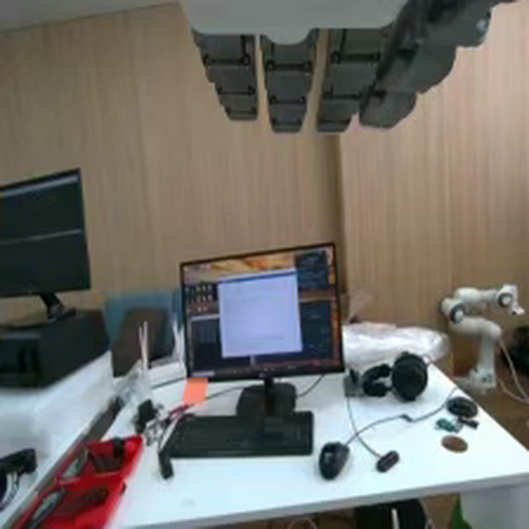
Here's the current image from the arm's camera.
How far is the monitor at pixel <270, 315> to the keyboard at pixel <230, 435>?
roughly 30.6 centimeters
How long is the monitor at pixel <270, 315>, measured along its longest visible side?
roughly 51.8 centimeters
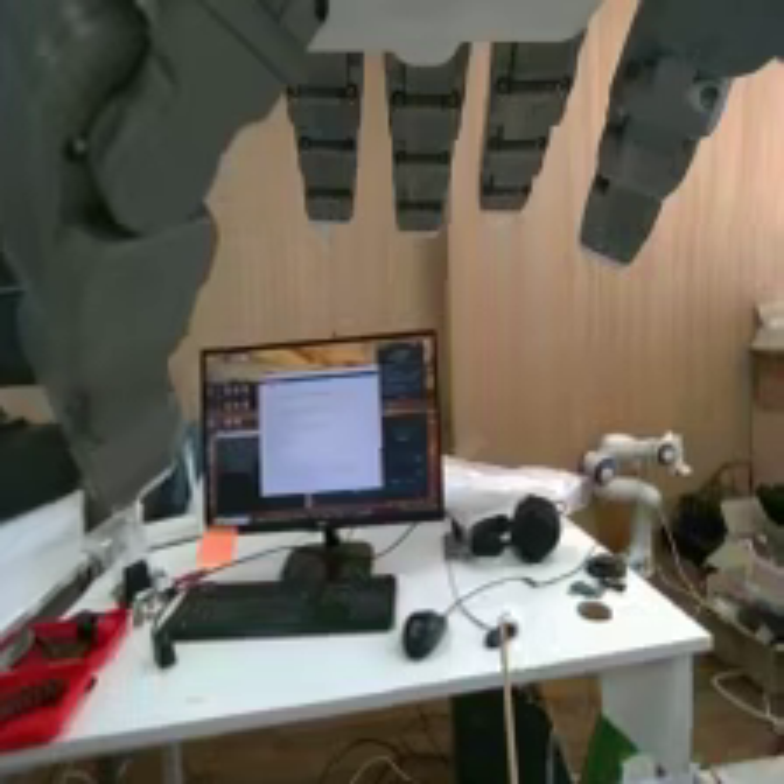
How far is the keyboard at pixel <208, 610> to the monitor at pixel <348, 432>?
roughly 38.7 centimeters
